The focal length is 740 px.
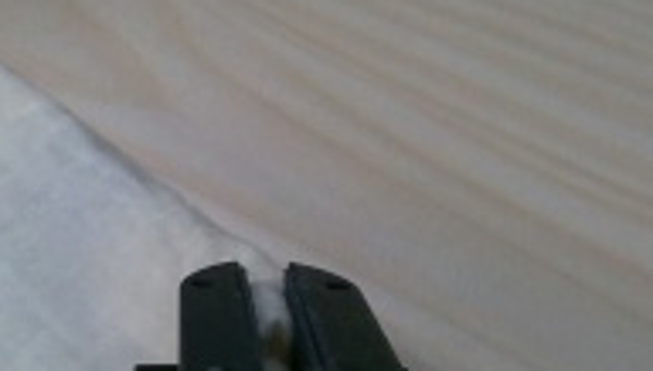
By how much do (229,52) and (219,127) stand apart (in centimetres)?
2.2

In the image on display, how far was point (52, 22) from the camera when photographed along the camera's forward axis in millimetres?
175

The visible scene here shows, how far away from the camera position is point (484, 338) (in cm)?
13.1

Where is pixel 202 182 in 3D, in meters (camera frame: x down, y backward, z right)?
(-0.001, -0.148, -0.025)

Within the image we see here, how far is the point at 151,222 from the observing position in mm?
119

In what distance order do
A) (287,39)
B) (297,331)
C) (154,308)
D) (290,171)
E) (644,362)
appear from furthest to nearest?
(287,39)
(290,171)
(644,362)
(154,308)
(297,331)

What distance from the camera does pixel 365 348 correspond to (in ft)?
0.264

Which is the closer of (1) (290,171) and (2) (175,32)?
(1) (290,171)

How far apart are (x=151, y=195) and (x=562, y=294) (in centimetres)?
7.3

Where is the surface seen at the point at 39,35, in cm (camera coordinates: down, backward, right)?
(-3.6, -17.3, -6.9)

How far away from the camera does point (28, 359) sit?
105 millimetres

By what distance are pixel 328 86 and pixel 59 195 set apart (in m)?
0.065

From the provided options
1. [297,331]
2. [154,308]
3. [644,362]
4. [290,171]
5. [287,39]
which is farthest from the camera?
[287,39]

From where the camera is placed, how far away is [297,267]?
4.04 inches

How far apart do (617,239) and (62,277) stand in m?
0.098

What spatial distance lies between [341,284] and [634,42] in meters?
0.107

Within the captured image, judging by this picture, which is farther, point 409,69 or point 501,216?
point 409,69

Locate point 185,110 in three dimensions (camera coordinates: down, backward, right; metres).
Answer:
(-0.016, -0.159, -0.031)

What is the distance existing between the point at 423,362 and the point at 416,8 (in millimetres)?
86

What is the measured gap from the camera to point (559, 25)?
0.176 metres

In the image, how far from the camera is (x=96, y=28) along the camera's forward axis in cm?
17.4

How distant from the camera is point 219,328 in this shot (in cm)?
8.2
